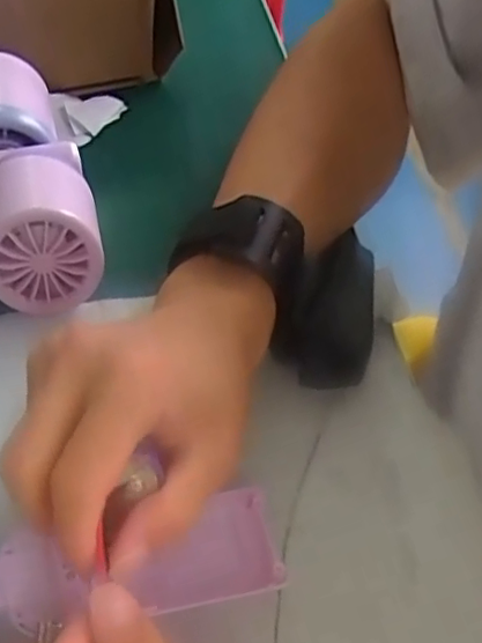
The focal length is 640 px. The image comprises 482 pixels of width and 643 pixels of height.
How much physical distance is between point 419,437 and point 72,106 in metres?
0.277

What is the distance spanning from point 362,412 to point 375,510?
4.7 cm

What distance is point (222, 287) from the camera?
10.93 inches

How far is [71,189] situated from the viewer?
32.3 cm

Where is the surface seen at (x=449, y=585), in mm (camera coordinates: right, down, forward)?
(88, 112, 265)

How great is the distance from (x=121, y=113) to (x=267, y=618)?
31.1 centimetres

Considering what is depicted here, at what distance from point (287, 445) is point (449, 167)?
0.620ft

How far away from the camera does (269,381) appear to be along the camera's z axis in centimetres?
29.8

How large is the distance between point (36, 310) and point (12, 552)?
12.6 centimetres

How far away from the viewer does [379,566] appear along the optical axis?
26.6cm

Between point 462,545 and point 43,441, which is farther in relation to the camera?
point 462,545

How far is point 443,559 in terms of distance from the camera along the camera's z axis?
27.2 cm

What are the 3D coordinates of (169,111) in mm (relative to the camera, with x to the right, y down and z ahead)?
(-47, -124, 442)

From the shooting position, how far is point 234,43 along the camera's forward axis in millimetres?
484

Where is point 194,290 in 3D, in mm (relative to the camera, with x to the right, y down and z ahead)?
(-20, -10, 278)

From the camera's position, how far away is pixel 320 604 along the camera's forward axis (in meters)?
0.250

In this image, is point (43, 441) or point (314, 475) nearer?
point (43, 441)

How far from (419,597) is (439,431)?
0.259 ft

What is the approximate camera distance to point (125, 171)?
40.7 centimetres

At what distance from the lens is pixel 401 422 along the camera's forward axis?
1.000 ft
